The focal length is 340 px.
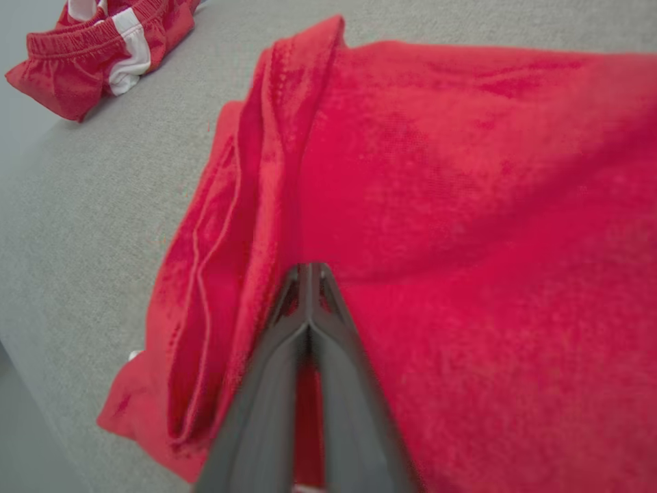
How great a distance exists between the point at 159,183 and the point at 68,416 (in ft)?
0.434

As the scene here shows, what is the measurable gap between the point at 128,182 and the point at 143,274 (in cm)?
8.3

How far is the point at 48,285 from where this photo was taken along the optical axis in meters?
0.195

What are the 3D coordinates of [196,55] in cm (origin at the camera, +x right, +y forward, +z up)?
(-11.7, 28.9, 17.1)

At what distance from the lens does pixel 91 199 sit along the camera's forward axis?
21.8 centimetres

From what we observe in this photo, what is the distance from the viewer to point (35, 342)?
0.181 m

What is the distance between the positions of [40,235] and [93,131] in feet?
0.351

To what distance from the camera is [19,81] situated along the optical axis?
25.5 centimetres

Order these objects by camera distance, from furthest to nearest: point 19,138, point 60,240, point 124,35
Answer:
point 19,138 → point 124,35 → point 60,240

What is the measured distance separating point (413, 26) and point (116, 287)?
0.732 ft

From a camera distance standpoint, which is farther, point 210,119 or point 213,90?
point 213,90

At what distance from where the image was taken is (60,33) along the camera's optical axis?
244 mm

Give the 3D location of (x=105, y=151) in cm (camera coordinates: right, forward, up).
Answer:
(-17.4, 24.6, 7.4)

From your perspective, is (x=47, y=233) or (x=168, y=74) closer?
(x=47, y=233)

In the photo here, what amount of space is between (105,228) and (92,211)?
0.087 ft

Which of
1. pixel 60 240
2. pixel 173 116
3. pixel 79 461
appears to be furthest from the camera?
pixel 173 116

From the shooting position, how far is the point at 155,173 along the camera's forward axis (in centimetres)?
20.4

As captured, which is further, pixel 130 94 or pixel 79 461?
pixel 130 94

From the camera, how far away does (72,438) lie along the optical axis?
14.6cm

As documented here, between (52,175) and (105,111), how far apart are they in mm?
76

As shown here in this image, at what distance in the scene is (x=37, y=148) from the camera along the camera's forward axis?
315 millimetres

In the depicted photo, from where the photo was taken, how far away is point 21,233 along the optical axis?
0.237 meters

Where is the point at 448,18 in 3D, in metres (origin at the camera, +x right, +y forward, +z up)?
(0.068, 0.194, 0.129)
